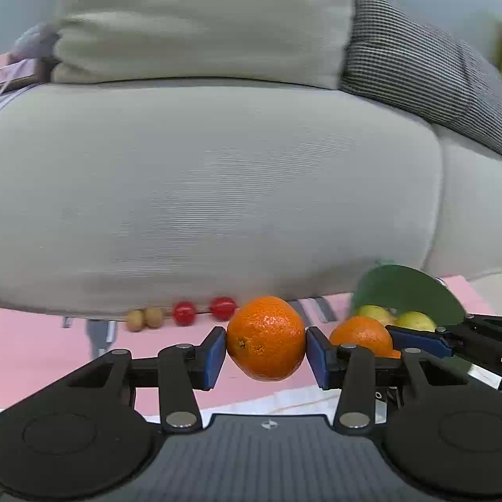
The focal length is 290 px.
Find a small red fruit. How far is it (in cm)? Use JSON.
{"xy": [222, 307], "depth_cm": 37.0}
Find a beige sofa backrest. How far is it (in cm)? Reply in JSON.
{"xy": [112, 198], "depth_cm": 29.2}
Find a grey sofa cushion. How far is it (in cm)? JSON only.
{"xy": [402, 63], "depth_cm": 35.0}
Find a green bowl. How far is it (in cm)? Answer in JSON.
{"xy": [397, 287], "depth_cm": 41.6}
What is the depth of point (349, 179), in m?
0.381
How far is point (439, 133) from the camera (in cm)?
44.0
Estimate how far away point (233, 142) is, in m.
0.318
